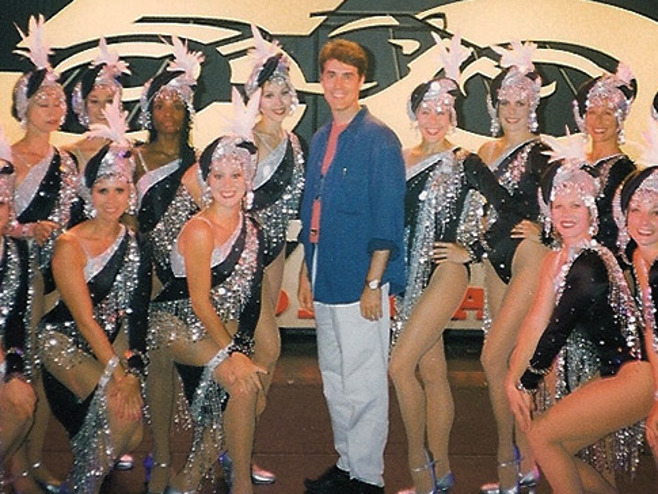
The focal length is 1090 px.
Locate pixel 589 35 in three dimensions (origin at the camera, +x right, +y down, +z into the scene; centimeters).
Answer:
(142, -115, 587)

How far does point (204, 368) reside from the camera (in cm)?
385

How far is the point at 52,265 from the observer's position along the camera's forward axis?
12.6 ft

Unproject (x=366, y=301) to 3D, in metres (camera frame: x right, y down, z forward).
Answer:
(0.14, 0.20, 3.99)

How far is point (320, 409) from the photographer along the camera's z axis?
17.1 feet

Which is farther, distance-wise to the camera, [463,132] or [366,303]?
[463,132]

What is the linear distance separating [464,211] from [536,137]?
1.32 ft

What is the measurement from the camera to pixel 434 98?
13.4ft

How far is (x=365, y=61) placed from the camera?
13.3 feet

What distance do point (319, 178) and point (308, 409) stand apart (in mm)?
1486

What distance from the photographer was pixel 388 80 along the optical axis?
6045 mm

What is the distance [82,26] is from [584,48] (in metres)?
2.72

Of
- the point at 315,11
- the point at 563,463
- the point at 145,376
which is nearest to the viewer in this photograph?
the point at 563,463

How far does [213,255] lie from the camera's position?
153 inches

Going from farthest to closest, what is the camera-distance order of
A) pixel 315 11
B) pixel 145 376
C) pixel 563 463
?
pixel 315 11, pixel 145 376, pixel 563 463

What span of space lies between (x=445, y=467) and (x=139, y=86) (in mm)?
2996

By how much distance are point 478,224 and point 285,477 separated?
1.24 meters

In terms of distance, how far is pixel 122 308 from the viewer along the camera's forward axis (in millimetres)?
3898

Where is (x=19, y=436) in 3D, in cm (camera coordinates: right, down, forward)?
(-104, 64, 377)

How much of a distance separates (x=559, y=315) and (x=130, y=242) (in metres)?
1.52

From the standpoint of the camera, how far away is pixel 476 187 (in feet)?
13.5

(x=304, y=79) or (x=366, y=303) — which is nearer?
(x=366, y=303)

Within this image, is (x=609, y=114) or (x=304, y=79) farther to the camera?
(x=304, y=79)
